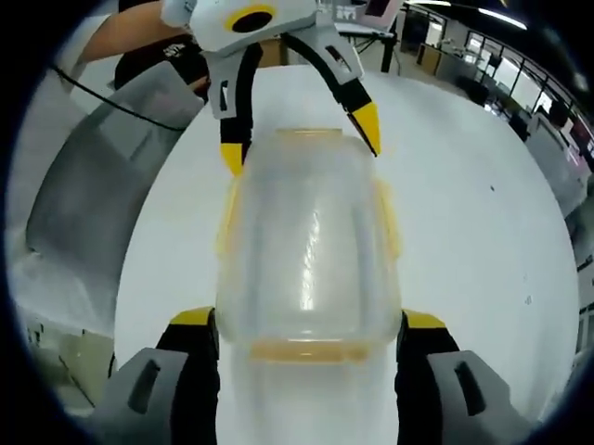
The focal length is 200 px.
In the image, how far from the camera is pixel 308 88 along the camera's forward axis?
369 millimetres

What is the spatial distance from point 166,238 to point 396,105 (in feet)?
1.613

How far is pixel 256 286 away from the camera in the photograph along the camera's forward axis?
103 mm

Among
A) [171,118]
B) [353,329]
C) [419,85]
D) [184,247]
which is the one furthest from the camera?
[419,85]

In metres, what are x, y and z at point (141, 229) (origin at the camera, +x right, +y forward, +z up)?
(-0.230, 0.209, -0.005)

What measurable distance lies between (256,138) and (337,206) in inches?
8.47

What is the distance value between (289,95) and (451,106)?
0.493m

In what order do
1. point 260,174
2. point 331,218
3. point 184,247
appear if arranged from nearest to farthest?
point 331,218 → point 260,174 → point 184,247

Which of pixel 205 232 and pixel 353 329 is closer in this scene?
pixel 353 329

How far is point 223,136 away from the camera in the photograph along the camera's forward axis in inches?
5.77

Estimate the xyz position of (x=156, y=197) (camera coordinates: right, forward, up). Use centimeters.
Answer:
(-22.3, 23.4, 4.4)

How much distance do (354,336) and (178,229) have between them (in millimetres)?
222

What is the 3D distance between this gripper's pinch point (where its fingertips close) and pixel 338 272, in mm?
38

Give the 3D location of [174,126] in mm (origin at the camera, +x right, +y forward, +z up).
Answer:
(-264, 297, 202)

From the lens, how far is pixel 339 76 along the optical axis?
0.111m

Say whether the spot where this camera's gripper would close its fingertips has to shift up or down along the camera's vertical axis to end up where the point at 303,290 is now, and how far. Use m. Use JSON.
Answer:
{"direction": "up", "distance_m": 0.021}

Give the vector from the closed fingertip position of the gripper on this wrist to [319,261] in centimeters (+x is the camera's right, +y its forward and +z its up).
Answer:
(-0.2, -1.9, 3.5)

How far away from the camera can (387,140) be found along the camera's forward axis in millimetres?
273

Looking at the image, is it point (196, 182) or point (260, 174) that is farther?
point (196, 182)

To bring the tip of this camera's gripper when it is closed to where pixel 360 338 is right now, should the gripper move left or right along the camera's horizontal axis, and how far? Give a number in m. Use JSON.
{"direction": "right", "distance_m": 0.018}

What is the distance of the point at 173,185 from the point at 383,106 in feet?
1.378

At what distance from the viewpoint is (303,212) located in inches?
4.99

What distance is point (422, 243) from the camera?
7.53 inches

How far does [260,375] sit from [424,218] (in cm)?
24.6

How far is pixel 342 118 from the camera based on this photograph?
30.2cm

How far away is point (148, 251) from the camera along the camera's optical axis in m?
0.193

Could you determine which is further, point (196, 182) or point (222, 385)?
point (196, 182)
